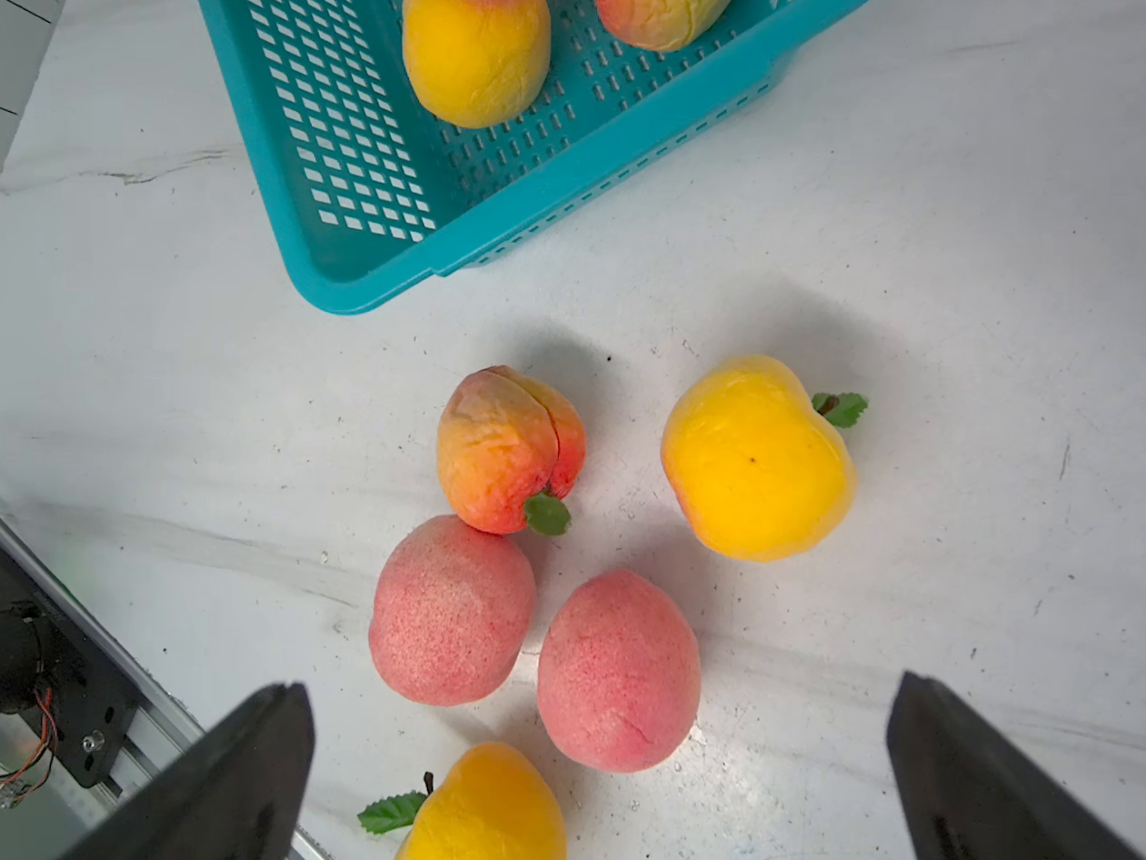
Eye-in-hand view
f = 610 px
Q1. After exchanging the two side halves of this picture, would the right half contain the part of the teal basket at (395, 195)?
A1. Yes.

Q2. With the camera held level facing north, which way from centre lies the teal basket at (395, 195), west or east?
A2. West.

